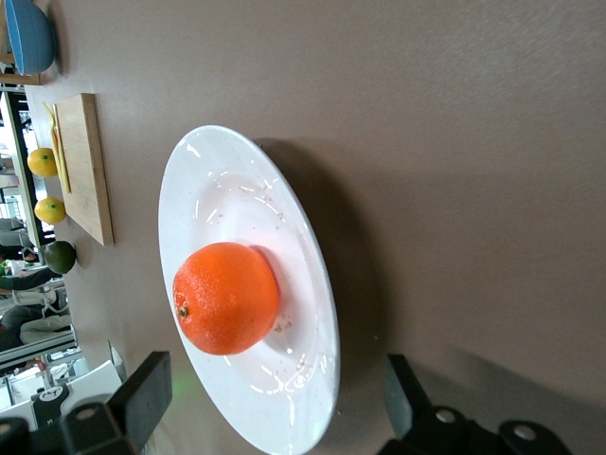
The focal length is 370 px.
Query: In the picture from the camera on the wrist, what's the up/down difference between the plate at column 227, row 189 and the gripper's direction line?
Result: up by 76 millimetres
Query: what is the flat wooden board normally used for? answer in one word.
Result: cutting
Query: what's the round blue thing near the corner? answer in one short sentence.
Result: it's a blue bowl.
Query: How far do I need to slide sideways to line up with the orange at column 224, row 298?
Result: left by 37 millimetres
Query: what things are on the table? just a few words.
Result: plate, fruit, avocado, wooden board, bowl
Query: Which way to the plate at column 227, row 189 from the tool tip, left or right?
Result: left
